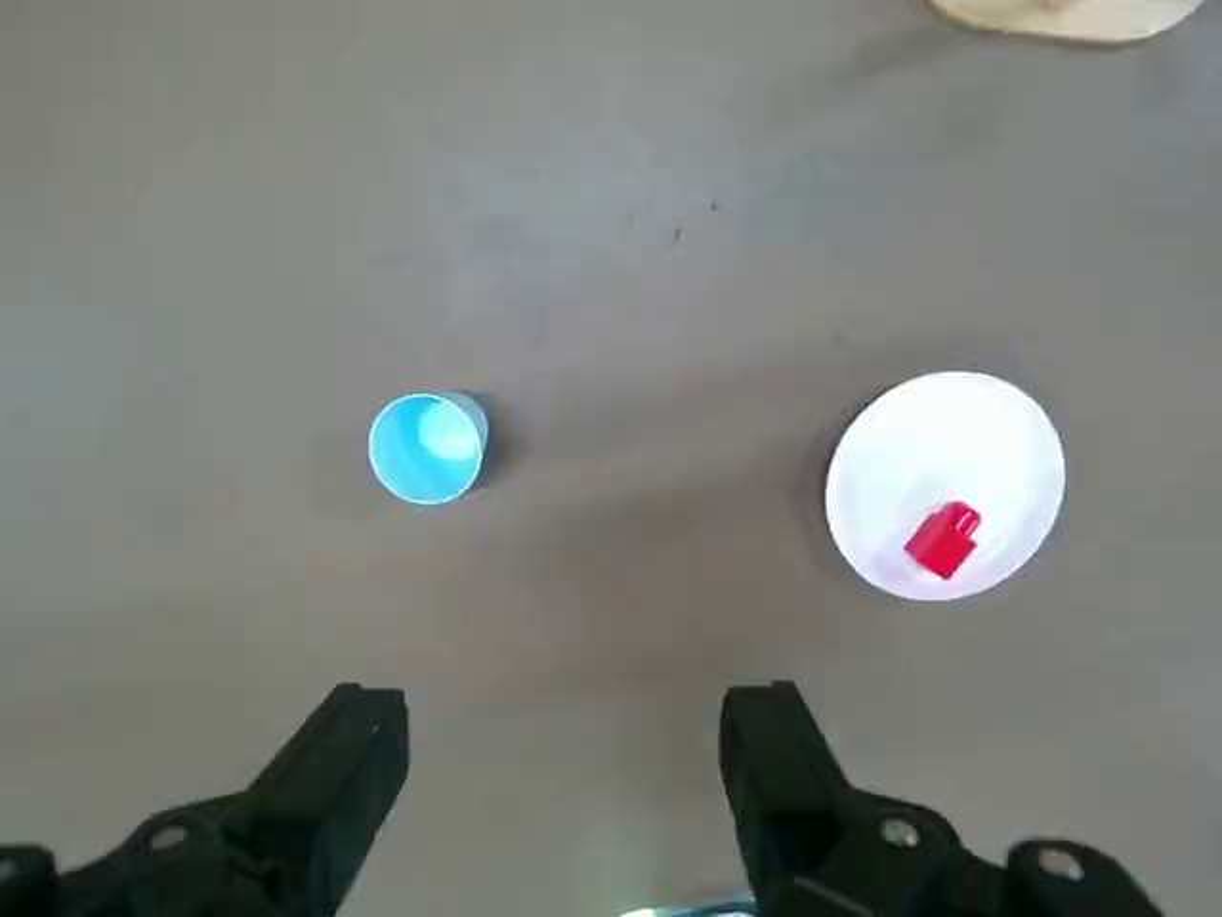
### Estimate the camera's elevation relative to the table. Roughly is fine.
It's 57 cm up.

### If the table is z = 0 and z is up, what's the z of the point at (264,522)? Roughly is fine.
Its height is 0 cm.

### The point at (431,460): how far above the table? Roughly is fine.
Its height is 2 cm.

